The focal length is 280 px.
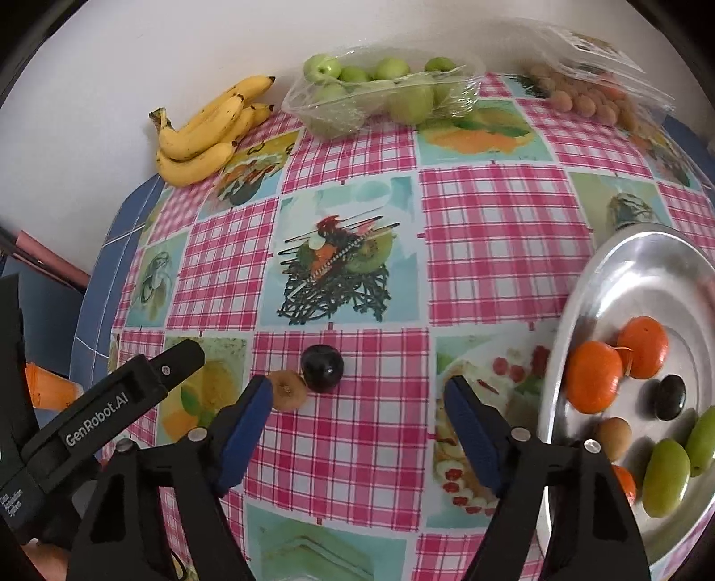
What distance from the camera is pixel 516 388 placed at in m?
0.129

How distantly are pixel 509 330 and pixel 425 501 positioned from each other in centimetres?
10.9

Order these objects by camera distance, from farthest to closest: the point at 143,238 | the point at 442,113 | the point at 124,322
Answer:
the point at 143,238, the point at 124,322, the point at 442,113

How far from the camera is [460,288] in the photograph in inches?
6.21

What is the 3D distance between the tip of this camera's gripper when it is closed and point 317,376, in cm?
2.8

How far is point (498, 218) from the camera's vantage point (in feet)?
0.530

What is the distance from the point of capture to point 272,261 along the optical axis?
0.690 ft

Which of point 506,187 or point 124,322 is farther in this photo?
point 124,322

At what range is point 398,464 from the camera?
136 millimetres

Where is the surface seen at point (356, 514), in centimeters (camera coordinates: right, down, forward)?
(0.0, 12.4, 13.1)

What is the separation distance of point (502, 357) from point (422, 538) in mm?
117

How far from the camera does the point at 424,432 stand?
5.42 inches

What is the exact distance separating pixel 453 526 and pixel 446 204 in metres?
0.208

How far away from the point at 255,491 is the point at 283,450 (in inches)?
1.72

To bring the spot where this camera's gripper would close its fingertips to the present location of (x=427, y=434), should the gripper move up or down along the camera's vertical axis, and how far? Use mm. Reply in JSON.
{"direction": "down", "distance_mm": 34}

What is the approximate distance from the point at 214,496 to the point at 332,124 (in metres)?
0.265

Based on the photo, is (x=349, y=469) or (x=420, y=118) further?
(x=420, y=118)

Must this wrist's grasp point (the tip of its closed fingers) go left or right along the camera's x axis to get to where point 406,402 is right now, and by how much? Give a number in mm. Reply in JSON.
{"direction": "right", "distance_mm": 27}

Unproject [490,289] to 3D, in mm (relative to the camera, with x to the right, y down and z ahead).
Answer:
(81, -11, 151)

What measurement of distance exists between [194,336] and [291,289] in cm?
10.6

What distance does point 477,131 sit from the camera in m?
0.190

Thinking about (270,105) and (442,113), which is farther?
(270,105)

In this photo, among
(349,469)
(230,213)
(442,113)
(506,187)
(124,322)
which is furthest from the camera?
(124,322)

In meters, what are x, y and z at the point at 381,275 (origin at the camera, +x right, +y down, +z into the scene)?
(0.016, -0.021, 0.177)

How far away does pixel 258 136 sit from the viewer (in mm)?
304

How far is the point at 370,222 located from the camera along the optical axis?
193 mm

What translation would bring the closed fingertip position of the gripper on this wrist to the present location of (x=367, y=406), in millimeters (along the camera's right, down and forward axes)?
(5, 21, 23)
